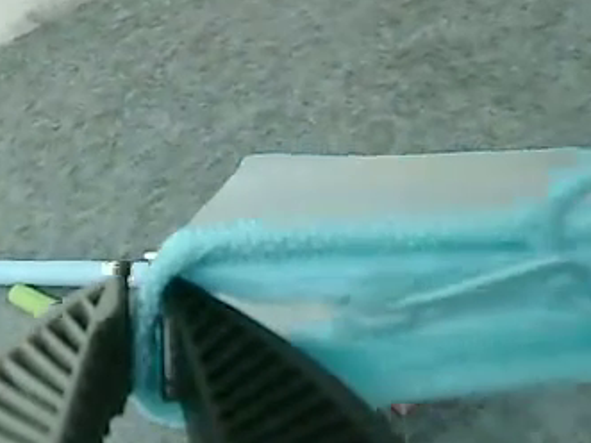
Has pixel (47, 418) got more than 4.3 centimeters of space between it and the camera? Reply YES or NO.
YES
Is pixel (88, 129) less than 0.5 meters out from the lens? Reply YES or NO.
YES
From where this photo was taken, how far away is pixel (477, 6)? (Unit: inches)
about 13.2 inches
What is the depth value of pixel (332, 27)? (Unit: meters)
about 0.347 meters
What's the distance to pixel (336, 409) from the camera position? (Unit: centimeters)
about 9.6 centimeters
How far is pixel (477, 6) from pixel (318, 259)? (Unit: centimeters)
about 23.3 centimeters
